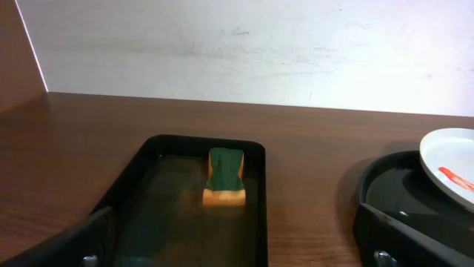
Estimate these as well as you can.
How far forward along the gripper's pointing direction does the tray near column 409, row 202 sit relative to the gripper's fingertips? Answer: Approximately 0.187 metres
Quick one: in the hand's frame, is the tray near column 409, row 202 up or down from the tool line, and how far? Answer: Down by 0.161 metres
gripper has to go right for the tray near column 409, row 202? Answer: Yes
